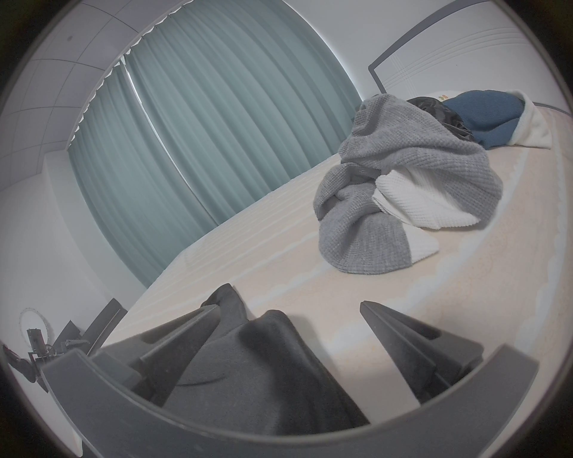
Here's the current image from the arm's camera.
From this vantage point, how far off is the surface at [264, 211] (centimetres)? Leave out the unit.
55.1
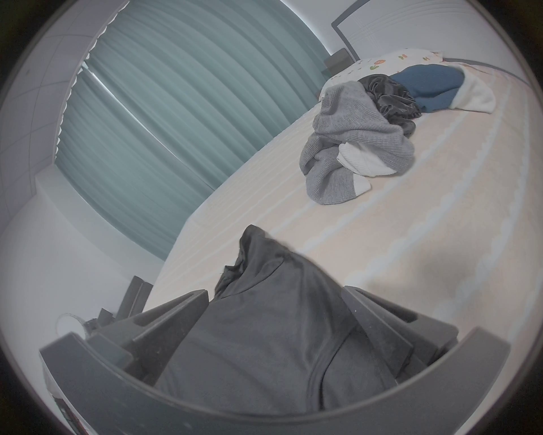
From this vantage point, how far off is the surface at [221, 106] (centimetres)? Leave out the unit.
102.6
